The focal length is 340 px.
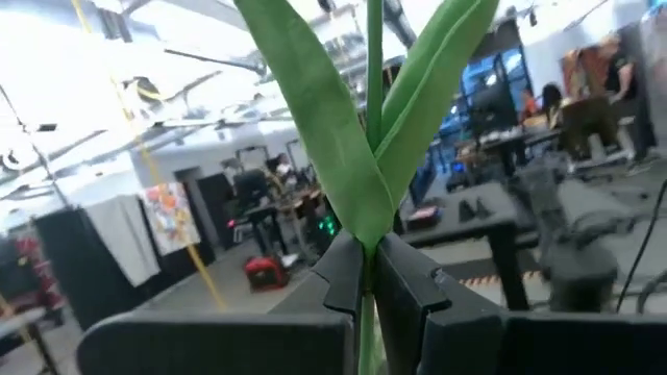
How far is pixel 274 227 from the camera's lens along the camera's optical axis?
4.794 meters

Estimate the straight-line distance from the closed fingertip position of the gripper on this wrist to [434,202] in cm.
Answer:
140.3

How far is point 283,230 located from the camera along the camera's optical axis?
4900 millimetres

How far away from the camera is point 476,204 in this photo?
129.2 cm

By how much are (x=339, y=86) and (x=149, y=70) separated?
15.758 feet

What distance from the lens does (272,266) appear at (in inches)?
161.66

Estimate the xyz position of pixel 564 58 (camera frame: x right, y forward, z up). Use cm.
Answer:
(253.7, 371.4, 146.7)

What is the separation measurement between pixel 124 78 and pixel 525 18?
4711mm

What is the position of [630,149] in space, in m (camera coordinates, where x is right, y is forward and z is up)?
(2.749, 3.124, 0.386)

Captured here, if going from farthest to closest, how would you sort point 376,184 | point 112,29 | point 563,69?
1. point 563,69
2. point 112,29
3. point 376,184

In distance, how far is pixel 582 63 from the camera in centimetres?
362.8

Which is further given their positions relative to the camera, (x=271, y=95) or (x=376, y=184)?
(x=271, y=95)

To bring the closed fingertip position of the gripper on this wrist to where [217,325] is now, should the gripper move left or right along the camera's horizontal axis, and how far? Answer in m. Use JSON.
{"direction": "left", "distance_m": 0.022}

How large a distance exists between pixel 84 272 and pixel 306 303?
17.829 ft

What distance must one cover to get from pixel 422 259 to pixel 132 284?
566.6 cm

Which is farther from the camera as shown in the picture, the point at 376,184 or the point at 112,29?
the point at 112,29

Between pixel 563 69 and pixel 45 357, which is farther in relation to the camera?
pixel 563 69

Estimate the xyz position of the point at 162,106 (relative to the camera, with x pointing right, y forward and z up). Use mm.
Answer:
(-2253, 4347, 1088)

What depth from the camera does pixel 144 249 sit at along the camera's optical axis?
16.144 ft

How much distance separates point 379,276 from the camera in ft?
0.297

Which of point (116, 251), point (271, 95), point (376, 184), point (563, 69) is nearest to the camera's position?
point (376, 184)

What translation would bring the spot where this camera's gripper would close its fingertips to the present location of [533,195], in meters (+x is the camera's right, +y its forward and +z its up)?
(0.322, 0.456, 0.011)

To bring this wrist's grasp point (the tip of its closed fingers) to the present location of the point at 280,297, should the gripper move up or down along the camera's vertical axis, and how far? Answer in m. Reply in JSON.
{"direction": "down", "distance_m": 1.182}

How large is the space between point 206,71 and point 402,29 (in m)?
2.717

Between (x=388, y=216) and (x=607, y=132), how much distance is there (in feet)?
13.110

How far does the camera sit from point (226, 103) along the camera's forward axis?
198.25 inches

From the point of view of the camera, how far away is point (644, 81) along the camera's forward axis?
3475mm
